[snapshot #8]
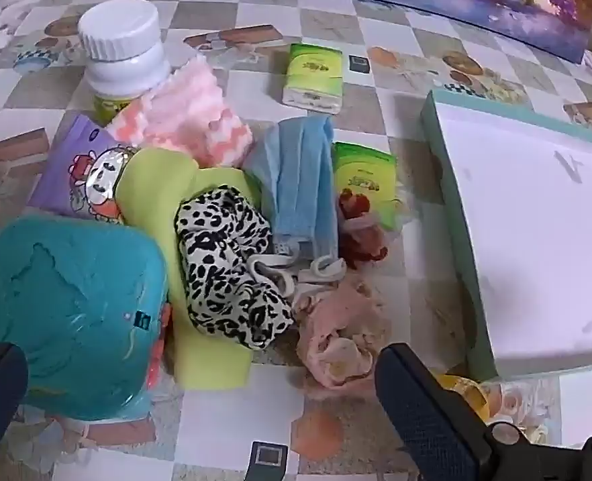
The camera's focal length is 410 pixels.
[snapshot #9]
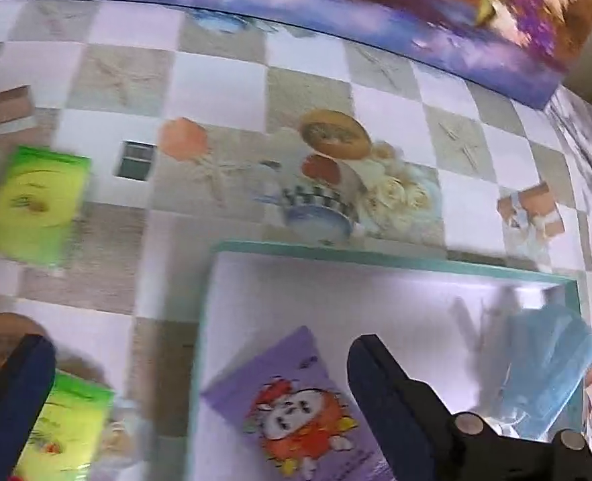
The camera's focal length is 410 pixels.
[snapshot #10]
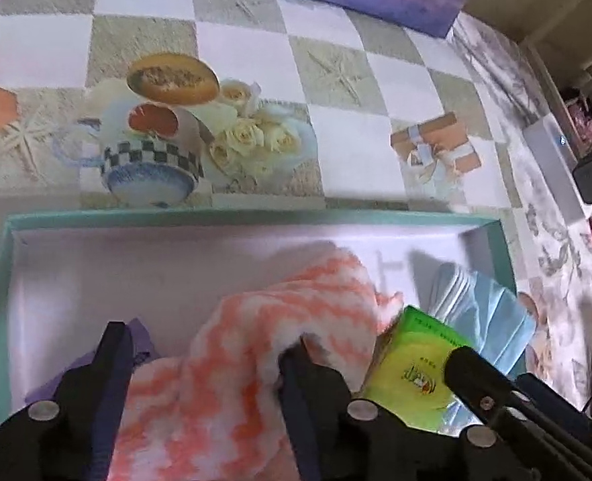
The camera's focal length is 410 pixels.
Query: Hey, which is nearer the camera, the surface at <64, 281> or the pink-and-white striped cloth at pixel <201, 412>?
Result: pink-and-white striped cloth at pixel <201, 412>
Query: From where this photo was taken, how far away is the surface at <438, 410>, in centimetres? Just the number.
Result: 19.8
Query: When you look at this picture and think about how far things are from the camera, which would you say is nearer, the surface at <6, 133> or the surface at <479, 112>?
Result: surface at <6, 133>
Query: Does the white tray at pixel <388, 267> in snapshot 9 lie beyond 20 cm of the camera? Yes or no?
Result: yes
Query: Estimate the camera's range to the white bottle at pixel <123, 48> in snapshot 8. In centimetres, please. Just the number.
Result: 20.8
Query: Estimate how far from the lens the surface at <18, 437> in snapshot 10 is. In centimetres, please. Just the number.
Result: 5.9
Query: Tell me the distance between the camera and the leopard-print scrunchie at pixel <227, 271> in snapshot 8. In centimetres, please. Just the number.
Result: 20.8
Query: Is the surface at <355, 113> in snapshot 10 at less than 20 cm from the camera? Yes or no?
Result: no
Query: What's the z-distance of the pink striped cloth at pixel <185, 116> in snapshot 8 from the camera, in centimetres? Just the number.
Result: 28.2
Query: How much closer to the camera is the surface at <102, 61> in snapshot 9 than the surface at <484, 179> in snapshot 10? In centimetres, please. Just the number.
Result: 7.9
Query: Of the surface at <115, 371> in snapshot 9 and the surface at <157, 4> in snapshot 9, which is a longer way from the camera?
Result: surface at <157, 4> in snapshot 9
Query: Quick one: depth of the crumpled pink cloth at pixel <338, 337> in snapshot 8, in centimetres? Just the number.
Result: 22.0
